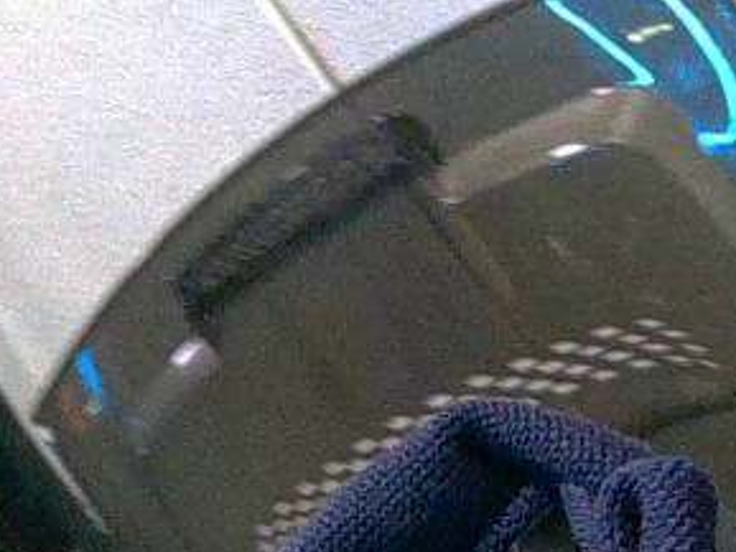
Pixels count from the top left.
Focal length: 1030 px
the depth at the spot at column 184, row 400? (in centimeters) ~55.2 cm.
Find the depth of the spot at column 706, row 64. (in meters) ~0.410 m.
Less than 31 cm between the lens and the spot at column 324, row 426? No.
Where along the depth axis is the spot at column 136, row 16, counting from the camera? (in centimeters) ~72.5 cm.
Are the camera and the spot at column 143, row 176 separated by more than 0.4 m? Yes.
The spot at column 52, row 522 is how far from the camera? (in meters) ~0.781 m.
